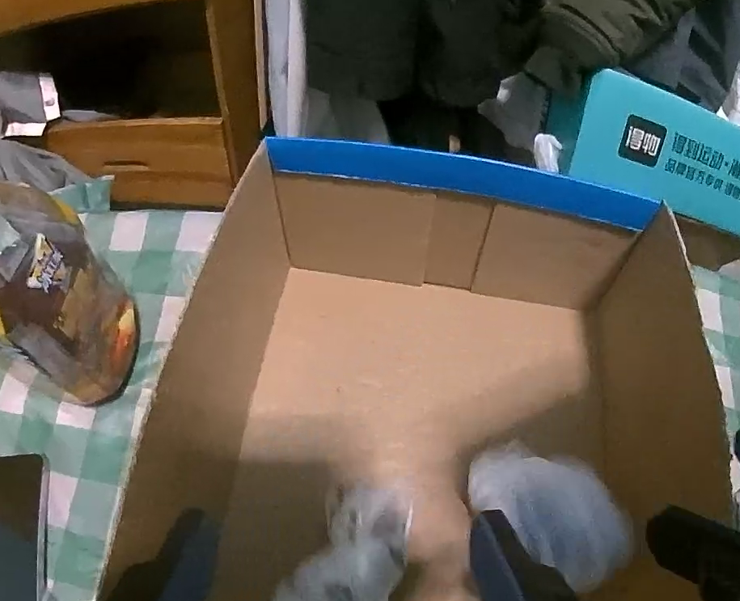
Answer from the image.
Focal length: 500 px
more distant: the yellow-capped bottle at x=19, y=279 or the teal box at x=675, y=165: the teal box
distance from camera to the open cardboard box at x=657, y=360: 22.8 centimetres
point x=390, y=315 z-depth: 32.5 centimetres
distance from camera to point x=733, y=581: 7.8 centimetres
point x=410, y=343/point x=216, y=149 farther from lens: point x=216, y=149
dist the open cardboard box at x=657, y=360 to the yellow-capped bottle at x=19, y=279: 31.3 centimetres
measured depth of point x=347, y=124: 73.2 centimetres
